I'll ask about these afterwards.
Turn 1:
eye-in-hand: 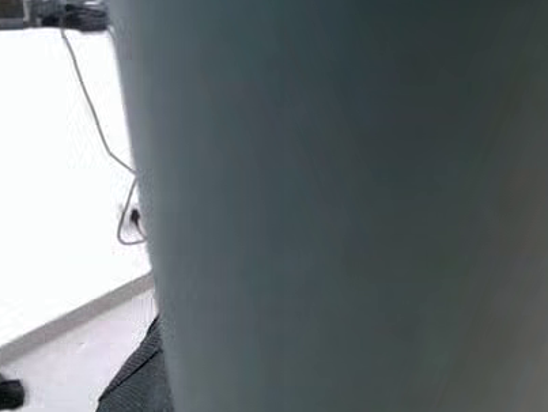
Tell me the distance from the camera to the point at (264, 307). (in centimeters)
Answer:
5.0 cm
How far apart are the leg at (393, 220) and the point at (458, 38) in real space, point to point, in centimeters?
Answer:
1.4 cm
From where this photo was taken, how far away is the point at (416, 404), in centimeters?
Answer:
4.9 cm
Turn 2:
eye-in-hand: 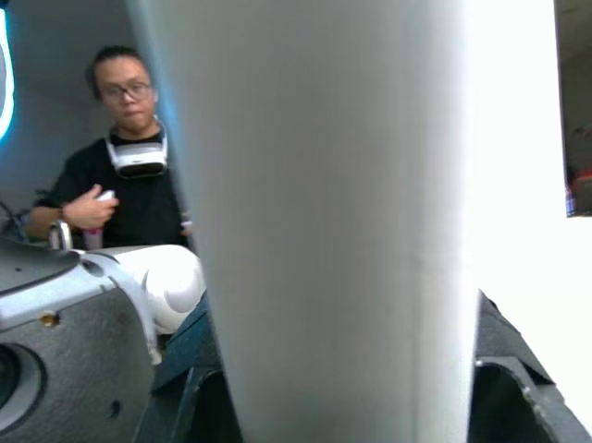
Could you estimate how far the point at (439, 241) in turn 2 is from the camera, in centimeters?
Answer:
4.9 cm
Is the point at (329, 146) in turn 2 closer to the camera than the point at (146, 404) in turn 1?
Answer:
yes
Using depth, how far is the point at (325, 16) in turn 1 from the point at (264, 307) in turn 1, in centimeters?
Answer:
2.5 cm
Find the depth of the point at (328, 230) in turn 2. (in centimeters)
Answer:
4.9 cm
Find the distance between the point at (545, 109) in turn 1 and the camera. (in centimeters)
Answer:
4.0 cm
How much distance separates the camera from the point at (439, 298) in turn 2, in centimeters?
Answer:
5.2 cm
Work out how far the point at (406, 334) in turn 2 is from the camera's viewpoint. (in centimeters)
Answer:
5.3 cm
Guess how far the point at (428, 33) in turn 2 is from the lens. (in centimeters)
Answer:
4.2 cm
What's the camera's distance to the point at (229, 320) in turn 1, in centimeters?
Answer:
5.2 cm
